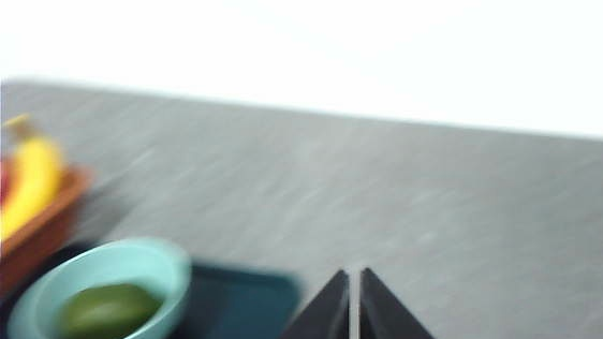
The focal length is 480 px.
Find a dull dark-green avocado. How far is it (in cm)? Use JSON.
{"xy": [105, 311], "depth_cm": 38.2}
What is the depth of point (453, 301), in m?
0.448
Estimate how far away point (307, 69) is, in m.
0.748
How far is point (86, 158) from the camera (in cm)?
67.1
